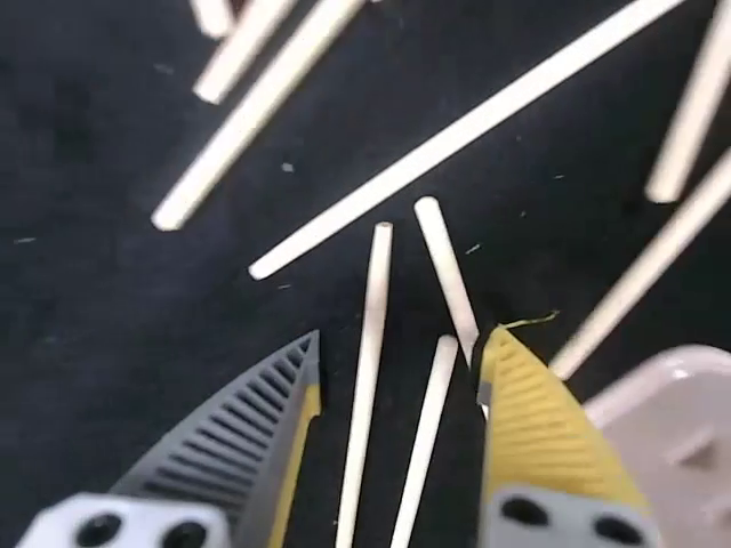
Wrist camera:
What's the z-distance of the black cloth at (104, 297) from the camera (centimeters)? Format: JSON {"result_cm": 14.2}
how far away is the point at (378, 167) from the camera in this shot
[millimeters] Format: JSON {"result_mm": 125}
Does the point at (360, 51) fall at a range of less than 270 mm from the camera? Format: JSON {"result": true}
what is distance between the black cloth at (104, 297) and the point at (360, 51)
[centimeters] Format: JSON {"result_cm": 9.3}
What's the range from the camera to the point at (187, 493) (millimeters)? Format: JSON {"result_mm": 82}
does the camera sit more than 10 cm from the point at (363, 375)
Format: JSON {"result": true}
